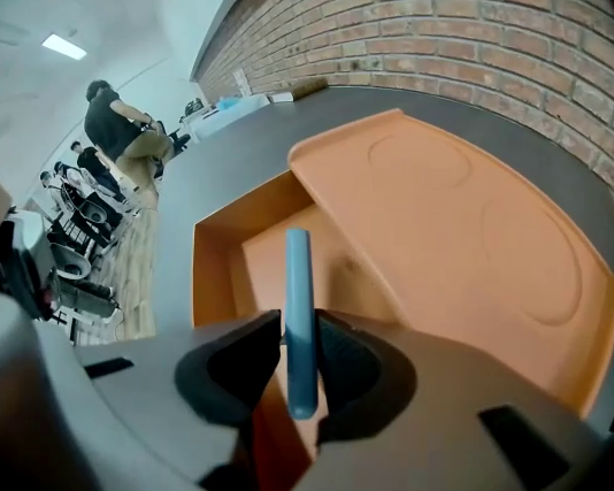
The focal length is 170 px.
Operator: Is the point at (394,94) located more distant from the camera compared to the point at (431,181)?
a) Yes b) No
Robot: a
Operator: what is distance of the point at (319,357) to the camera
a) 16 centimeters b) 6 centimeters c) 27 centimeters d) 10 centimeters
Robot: d
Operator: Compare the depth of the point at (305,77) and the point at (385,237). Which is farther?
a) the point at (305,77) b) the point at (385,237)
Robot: a
